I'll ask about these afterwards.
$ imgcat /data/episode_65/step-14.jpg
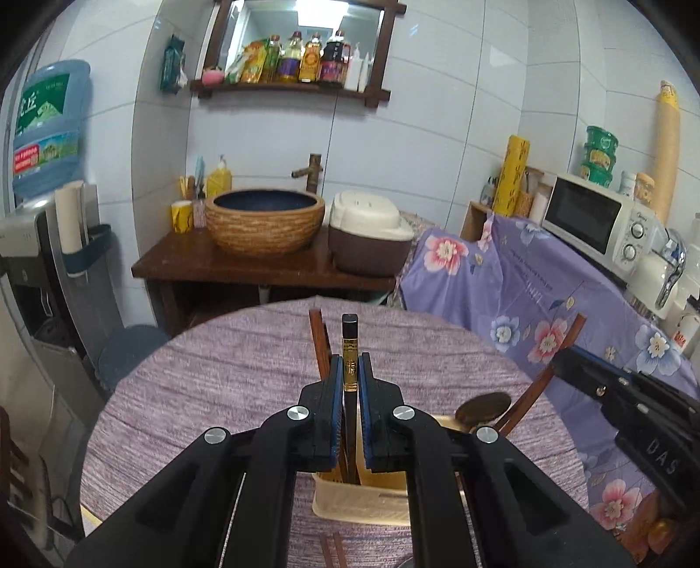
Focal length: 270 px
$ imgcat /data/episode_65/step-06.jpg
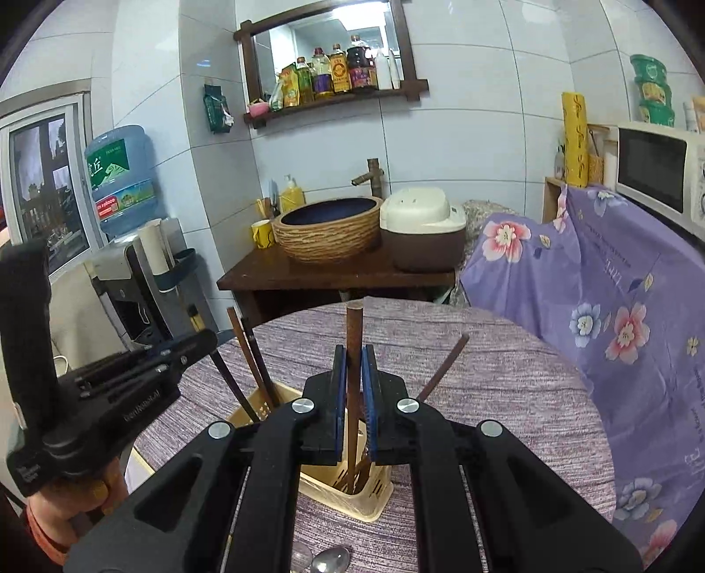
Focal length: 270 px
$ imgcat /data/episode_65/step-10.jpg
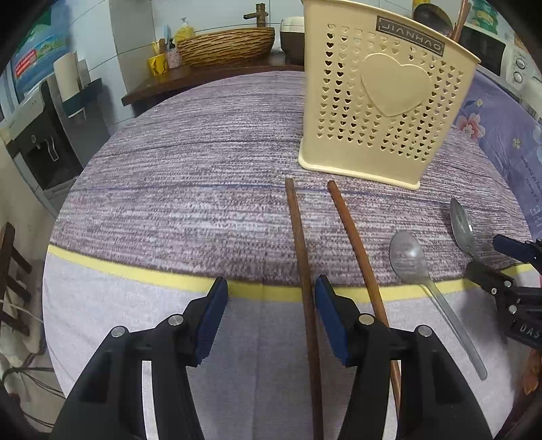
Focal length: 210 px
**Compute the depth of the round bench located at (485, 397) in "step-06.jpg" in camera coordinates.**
about 349mm

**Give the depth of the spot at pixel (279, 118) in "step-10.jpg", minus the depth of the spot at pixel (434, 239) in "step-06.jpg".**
-385mm

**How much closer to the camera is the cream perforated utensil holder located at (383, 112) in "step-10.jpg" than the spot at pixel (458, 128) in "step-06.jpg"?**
761mm

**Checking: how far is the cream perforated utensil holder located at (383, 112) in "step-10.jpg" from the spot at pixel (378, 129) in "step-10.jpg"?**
about 17mm

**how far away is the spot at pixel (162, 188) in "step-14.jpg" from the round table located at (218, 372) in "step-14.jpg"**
about 749mm

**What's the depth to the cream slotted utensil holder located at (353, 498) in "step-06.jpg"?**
about 146mm

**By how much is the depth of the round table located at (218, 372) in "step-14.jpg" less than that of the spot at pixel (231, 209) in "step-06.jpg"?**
597mm

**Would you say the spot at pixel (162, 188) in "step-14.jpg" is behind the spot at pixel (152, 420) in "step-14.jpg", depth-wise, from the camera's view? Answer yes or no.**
yes

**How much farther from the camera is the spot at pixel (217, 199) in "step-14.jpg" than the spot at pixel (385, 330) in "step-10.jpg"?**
688mm

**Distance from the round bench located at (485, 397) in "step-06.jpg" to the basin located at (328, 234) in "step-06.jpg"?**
about 583mm

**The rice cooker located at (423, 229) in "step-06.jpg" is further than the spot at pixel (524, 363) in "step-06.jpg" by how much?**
about 256mm

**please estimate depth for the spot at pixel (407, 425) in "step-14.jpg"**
about 70mm

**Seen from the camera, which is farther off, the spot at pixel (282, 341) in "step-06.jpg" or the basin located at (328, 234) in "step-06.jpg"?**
the basin located at (328, 234) in "step-06.jpg"

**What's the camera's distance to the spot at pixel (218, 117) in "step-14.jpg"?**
about 790mm

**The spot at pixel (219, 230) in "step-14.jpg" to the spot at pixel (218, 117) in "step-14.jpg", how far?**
about 556mm

